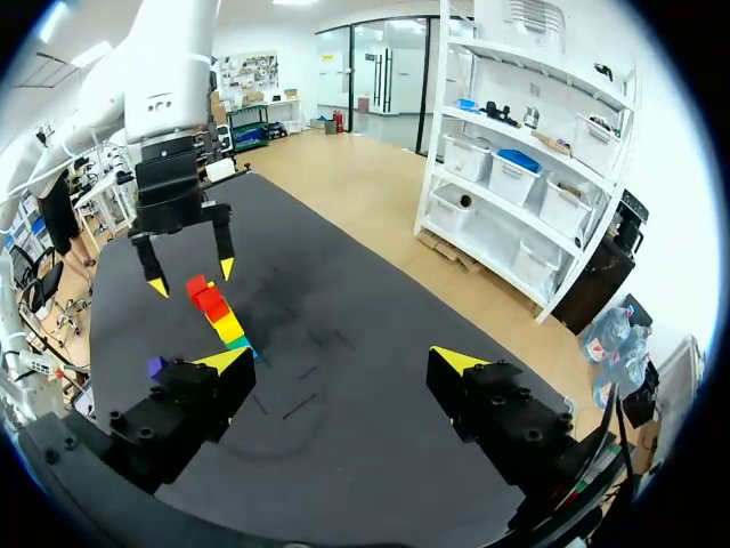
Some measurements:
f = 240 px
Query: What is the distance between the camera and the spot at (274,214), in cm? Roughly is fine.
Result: 62cm
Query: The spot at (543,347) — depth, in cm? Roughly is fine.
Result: 102cm
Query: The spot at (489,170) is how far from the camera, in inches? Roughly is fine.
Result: 47in
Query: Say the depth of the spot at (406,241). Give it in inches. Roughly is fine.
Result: 66in
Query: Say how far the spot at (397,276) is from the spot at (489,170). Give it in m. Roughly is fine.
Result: 1.20m
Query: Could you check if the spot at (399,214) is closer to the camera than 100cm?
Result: Nope
